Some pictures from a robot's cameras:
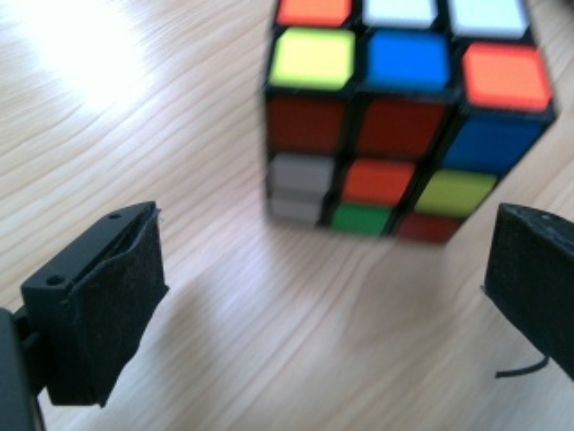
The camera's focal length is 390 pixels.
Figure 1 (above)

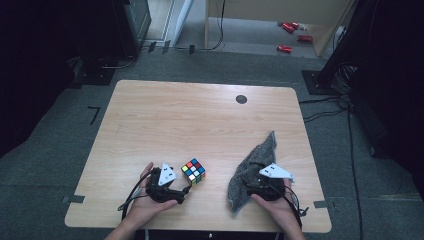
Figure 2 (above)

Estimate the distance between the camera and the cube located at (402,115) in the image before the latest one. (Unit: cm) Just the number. 7.6
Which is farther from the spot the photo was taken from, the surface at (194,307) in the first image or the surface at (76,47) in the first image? surface at (76,47) in the first image
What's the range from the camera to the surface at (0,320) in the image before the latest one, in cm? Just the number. 6.1
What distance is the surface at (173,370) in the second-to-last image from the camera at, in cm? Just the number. 10.2
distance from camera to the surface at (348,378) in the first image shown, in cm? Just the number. 10.1
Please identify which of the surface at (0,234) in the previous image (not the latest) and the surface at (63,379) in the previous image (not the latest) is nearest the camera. surface at (63,379) in the previous image (not the latest)
